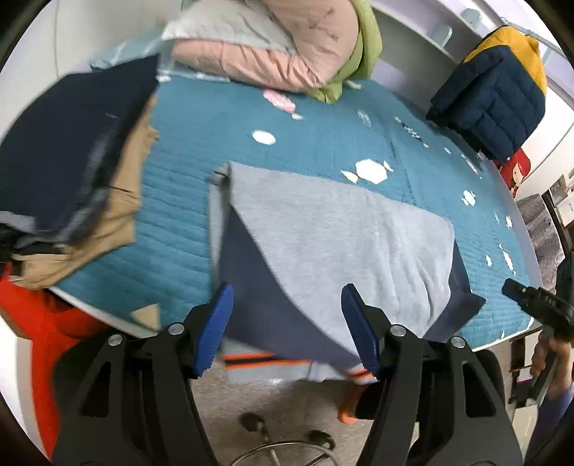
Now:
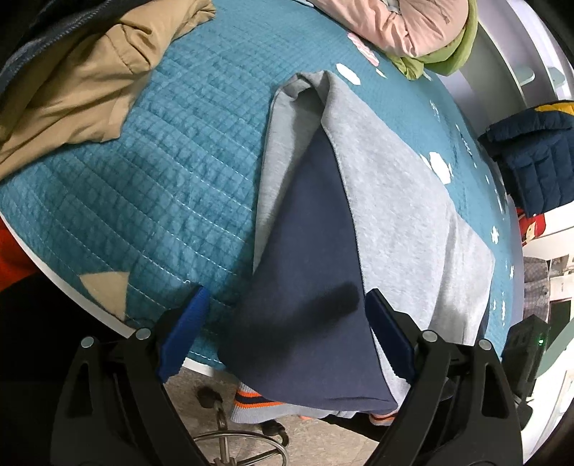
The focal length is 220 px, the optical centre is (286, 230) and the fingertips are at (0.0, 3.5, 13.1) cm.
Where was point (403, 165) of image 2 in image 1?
[295, 197]
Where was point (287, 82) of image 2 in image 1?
[213, 176]
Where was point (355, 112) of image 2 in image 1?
[250, 180]
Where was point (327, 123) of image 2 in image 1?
[232, 199]
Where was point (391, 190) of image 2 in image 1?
[288, 218]
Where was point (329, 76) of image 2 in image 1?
[230, 165]
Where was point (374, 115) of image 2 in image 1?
[272, 172]
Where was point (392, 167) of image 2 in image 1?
[285, 203]
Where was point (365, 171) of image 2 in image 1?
[264, 215]
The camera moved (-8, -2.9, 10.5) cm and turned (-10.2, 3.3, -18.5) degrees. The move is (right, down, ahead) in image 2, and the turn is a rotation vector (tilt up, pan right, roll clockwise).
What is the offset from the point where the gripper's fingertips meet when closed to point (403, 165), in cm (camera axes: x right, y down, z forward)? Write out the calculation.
In image 1: (295, 197)
Lens distortion: too large to triangulate
Estimated depth ≈ 16.9 cm
Right of the camera ≈ 10.3 cm
Down from the camera ≈ -5.8 cm
From the fingertips = (right, down, depth) − fingertips = (10.3, -5.8, 16.9) − (0.0, 3.5, 13.1) = (10.3, -9.3, 3.8) cm
Would closing now pinch that exact spot? no
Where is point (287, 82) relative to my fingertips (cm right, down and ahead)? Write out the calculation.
In image 1: (213, 176)
Lens distortion: too large to triangulate
Estimated depth ≈ 15.3 cm
Right of the camera ≈ 0.1 cm
Down from the camera ≈ -12.3 cm
From the fingertips = (right, down, depth) − fingertips = (0.1, -12.3, 15.3) − (0.0, 3.5, 13.1) = (0.1, -15.8, 2.2) cm
Would closing now pinch that exact spot? no
